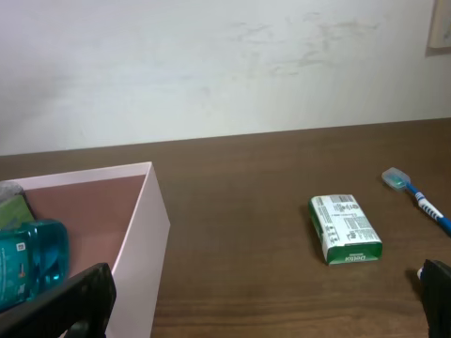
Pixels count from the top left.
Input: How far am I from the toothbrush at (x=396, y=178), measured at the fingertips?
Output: Approx. 14.9 inches
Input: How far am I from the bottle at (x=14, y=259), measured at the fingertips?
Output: Approx. 11.0 inches
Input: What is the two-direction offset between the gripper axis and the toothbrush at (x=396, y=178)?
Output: 7.4 inches to the right, then 4.6 inches down
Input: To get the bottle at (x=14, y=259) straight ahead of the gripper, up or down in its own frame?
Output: Down
